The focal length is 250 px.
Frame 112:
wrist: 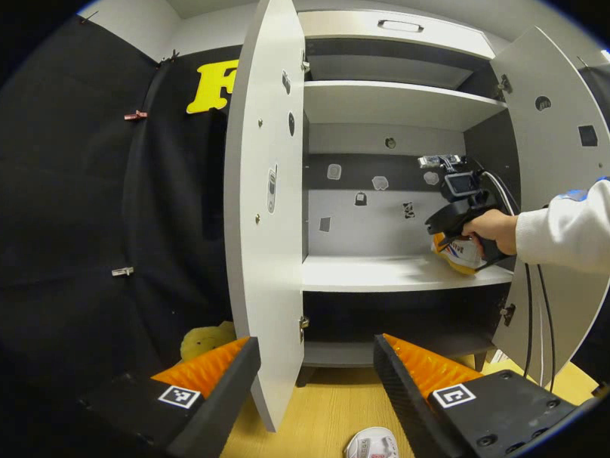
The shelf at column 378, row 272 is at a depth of 0.501 m.
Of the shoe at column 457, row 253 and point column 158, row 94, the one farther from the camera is point column 158, row 94.
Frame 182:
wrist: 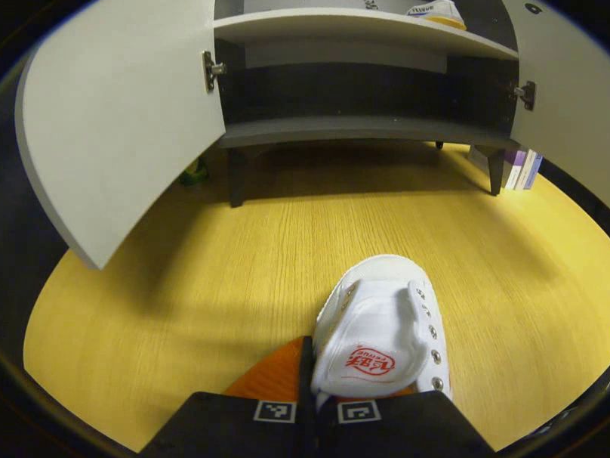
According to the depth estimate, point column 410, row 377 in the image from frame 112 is 0.088 m from the camera.
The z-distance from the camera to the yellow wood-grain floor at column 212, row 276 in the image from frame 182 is 0.269 m.
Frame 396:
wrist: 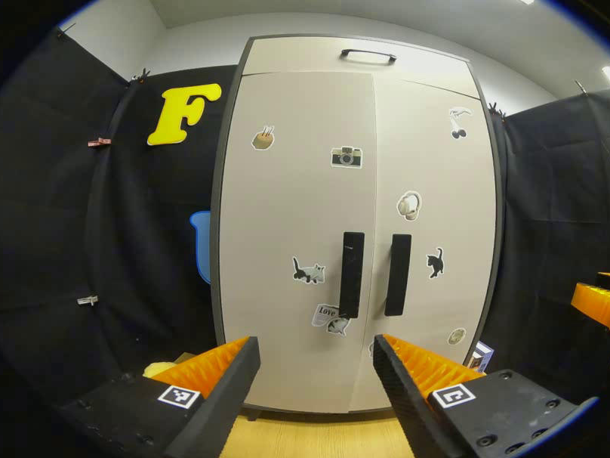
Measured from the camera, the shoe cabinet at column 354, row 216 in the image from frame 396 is 0.362 m away.
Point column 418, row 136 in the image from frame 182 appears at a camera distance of 0.276 m.
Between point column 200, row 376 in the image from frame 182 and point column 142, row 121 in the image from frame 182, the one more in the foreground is point column 142, row 121 in the image from frame 182.
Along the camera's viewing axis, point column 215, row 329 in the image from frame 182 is 0.214 m out.
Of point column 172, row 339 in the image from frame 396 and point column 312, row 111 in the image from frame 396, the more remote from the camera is point column 172, row 339 in the image from frame 396.
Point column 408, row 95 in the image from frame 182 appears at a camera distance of 0.440 m.
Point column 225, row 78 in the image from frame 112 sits 0.779 m from the camera.
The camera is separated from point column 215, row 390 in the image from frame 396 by 0.079 m.
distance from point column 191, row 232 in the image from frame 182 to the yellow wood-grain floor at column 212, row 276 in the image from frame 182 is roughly 0.107 m
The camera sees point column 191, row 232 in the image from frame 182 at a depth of 0.336 m.
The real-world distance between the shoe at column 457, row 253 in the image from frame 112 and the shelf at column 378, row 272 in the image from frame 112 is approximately 0.178 m.
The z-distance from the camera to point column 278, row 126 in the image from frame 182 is 0.291 m.
